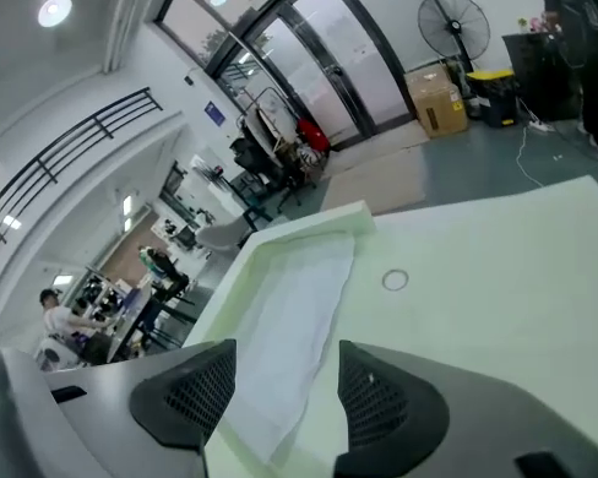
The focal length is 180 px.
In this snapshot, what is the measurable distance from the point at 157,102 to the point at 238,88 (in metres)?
1.967

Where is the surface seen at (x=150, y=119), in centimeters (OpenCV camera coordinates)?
(-269.3, -230.7, 252.1)

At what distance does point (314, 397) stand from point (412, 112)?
3311 millimetres

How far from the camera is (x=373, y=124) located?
8.483 ft

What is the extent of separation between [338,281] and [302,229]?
10.0cm

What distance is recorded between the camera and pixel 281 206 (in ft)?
9.243

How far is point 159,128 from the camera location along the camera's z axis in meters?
2.722

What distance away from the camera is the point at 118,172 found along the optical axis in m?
2.282

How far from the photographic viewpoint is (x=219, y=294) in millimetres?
277

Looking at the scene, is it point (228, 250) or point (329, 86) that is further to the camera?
point (329, 86)

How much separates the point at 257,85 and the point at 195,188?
2.671 meters

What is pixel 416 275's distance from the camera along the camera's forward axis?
18.8 centimetres

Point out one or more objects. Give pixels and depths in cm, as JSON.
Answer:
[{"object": "paper", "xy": [298, 310], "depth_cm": 24.9}, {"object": "tray", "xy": [304, 229], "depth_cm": 29.4}]

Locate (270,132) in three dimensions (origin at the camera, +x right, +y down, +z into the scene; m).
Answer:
(-0.420, -1.653, 2.665)

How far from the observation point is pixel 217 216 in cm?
457.0

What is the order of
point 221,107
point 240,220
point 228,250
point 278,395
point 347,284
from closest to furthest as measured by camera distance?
point 278,395, point 347,284, point 228,250, point 240,220, point 221,107

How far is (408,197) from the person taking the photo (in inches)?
54.07

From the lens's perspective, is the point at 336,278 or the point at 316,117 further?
the point at 316,117
